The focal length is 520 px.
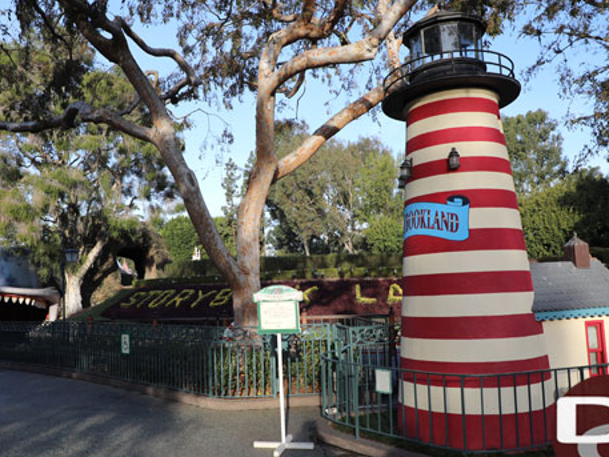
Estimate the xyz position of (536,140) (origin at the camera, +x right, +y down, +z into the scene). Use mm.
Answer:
(27195, -10324, 63864)

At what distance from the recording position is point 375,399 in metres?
9.61

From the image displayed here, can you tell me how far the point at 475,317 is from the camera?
6655mm

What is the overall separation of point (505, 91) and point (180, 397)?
792 cm

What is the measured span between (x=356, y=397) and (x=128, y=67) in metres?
8.71

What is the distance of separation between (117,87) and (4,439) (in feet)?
78.5

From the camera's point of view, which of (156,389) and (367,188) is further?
(367,188)

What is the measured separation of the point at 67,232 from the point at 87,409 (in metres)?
20.7

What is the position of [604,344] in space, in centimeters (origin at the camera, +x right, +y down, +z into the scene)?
(463, 180, 840)

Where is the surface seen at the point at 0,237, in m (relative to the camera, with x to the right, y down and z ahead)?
(-15.57, 0.47, 25.91)

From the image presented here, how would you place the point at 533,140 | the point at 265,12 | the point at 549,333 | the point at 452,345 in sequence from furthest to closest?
the point at 533,140 → the point at 265,12 → the point at 549,333 → the point at 452,345

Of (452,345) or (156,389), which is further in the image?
(156,389)

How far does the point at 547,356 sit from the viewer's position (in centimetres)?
719

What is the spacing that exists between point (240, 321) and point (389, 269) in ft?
72.3

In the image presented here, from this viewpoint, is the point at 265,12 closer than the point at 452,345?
No

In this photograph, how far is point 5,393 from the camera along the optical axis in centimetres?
1142

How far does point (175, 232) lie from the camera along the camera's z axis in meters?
49.3

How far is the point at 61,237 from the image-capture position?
88.6 ft

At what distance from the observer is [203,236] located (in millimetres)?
11277

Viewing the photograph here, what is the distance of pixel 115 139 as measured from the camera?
1132 inches

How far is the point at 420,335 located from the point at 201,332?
5.04 m

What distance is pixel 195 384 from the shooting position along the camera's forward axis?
1039 cm

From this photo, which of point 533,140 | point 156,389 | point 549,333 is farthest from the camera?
point 533,140
